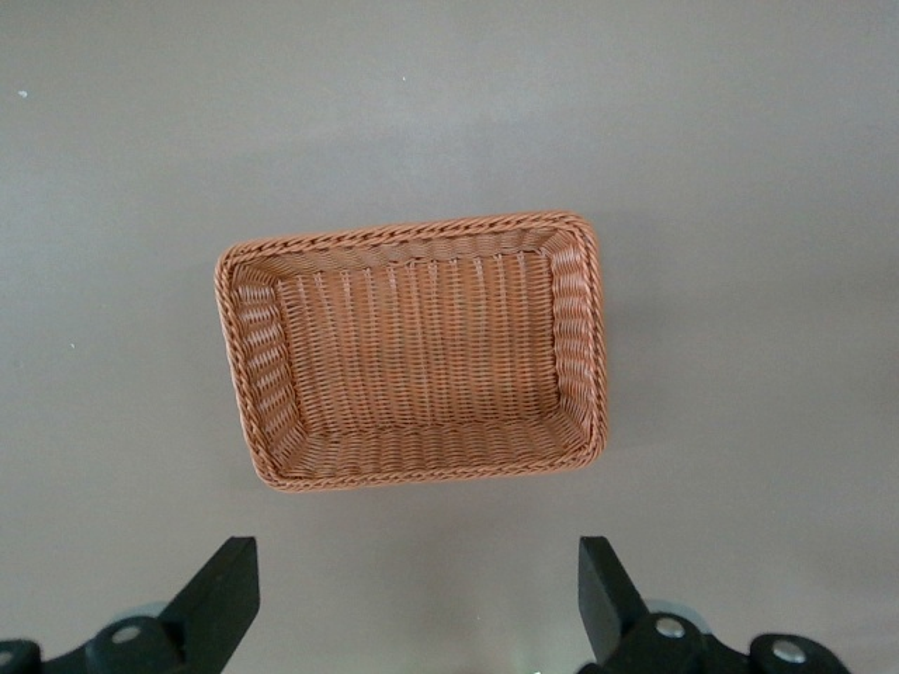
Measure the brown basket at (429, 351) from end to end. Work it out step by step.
Actual span ≈ 33.6 cm
Edge pixels: (232, 371), (601, 336)
Apparent span = √((601 - 232)² + (371 - 336)²) = 371 px
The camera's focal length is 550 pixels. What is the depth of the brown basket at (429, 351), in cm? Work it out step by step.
Distance = focal length × actual span / apparent span = 550 × 33.6 / 371 = 49.8 cm
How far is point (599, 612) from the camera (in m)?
0.128
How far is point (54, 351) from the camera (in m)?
0.558
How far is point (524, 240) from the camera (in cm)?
50.3
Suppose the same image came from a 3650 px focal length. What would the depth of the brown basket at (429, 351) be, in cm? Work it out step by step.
Distance = focal length × actual span / apparent span = 3650 × 33.6 / 371 = 330.6 cm
